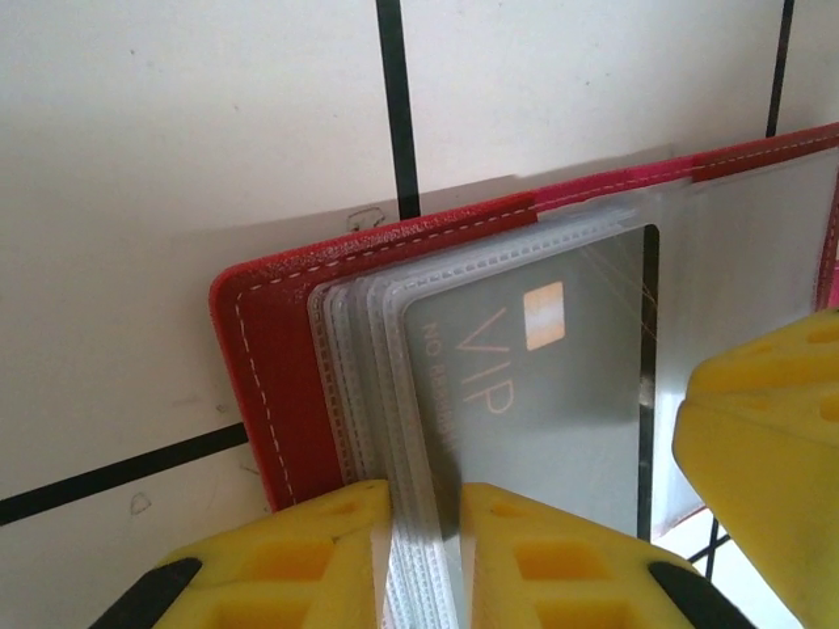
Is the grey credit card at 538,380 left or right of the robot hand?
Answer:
Right, as far as I can tell.
